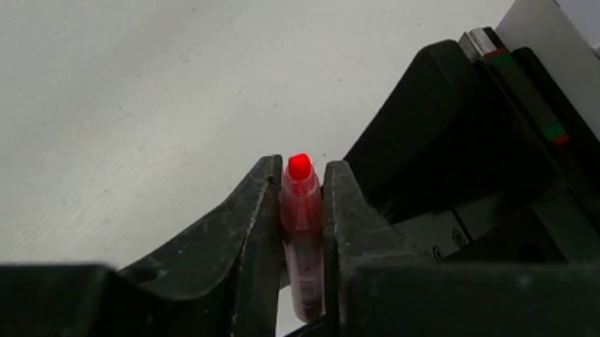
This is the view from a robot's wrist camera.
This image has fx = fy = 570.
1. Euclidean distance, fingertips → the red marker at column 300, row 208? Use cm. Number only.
2.1
